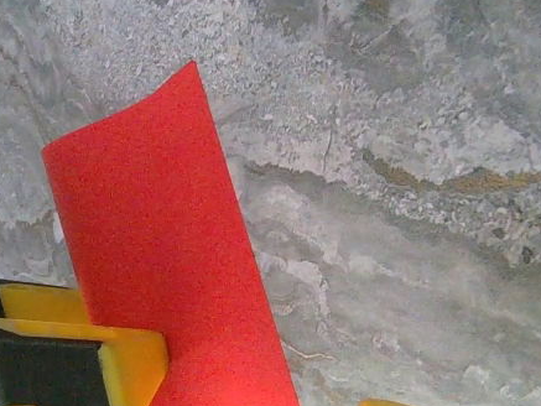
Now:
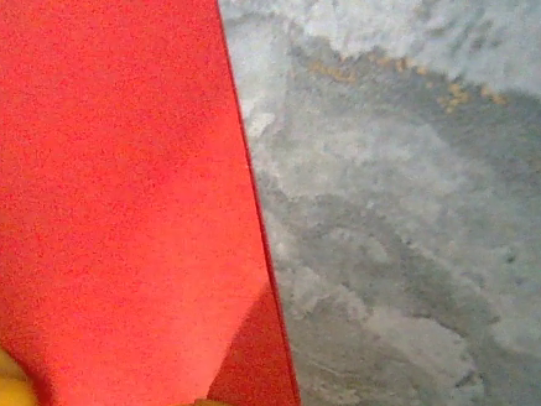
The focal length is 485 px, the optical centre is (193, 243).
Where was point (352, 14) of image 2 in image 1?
[259, 152]
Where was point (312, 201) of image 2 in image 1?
[259, 222]
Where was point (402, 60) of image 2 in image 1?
[276, 165]
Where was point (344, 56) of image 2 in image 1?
[260, 166]
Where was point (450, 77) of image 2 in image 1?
[289, 169]
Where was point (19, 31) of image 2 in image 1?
[137, 170]
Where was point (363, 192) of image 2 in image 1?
[274, 214]
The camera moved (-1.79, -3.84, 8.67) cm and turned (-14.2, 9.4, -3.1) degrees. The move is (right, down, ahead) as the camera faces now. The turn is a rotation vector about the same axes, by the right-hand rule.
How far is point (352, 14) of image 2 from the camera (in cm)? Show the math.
Same point in image 1: (259, 152)
Lens distortion: small
Corrected for the turn = (259, 152) rotated by (14.2, -9.4, 3.1) degrees = (189, 22)
Disparity in x = 189 − 352 = -163 px
Pixels from centre = 189 − 193 = -4 px
Depth = (focal length × move right − pixels from centre × move ahead) ÷ disparity = (485 × (-1.79) − (-4) × 8.67) ÷ (-163) = (-868.15 − (-34.68)) ÷ (-163) = -833.47 ÷ (-163) = 5.1 cm
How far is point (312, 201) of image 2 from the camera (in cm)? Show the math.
Same point in image 1: (259, 222)
Lens distortion: small
Corrected for the turn = (259, 222) rotated by (14.2, -9.4, 3.1) degrees = (184, 100)
Disparity in x = 184 − 312 = -128 px
Pixels from centre = 184 − 193 = -9 px
Depth = (focal length × move right − pixels from centre × move ahead) ÷ disparity = (485 × (-1.79) − (-9) × 8.67) ÷ (-128) = (-868.15 − (-78.03)) ÷ (-128) = -790.12 ÷ (-128) = 6.2 cm
